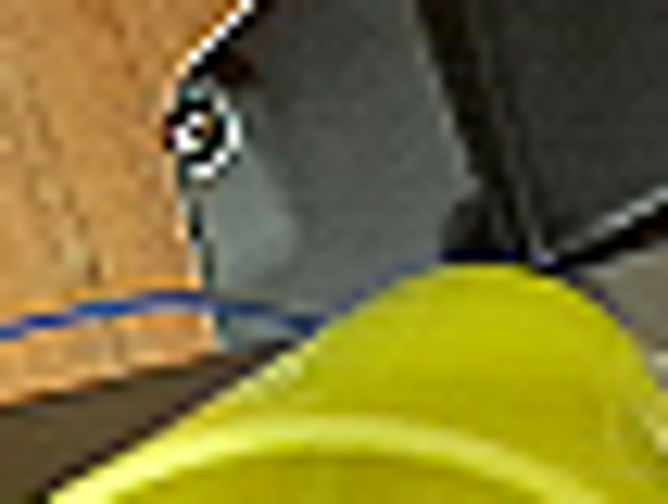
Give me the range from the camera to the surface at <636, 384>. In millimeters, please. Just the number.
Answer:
133
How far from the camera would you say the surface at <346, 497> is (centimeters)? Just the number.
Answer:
16.5
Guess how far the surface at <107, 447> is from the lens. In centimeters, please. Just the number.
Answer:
20.4
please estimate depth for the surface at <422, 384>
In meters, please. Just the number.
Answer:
0.114
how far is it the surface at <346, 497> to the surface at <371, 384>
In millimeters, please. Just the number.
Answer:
54
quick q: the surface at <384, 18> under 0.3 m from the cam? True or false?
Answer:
false
